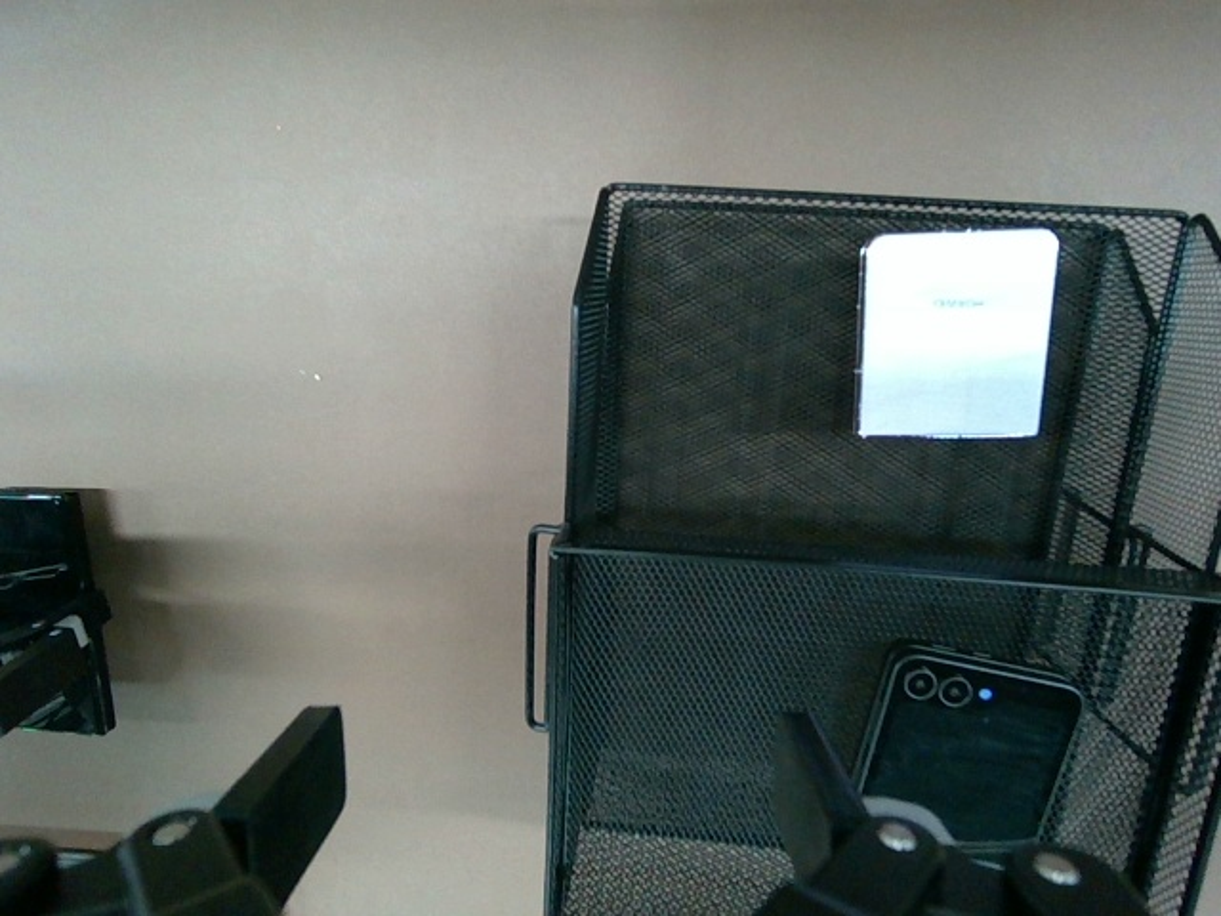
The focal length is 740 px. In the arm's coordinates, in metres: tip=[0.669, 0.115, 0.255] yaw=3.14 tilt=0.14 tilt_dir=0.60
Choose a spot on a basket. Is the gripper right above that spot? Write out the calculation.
Basket: at (573, 573)
Where the gripper would land: (619, 554)
Error right in the picture ≈ -0.018 m
Error up in the picture ≈ -0.007 m
Picture right, in the arm's axes = (cos(yaw), sin(yaw)) = (cos(3.14), sin(3.14)) = (-1.000, 0.002)
Picture up, in the arm's axes = (-sin(yaw), cos(yaw)) = (-0.002, -1.000)
Move = error right × picture right + error up × picture up = -0.018 × (-1.000, 0.002) + (-0.007) × (-0.002, -1.000) = (0.018, 0.007) m
Goal = tip + move = (0.669, 0.115) + (0.018, 0.007) = (0.687, 0.122) m
Length of the move = √(0.018² + 0.007²) = 0.019 m
Lined up (within 0.02 m)? 0.019 < 0.02, so yes
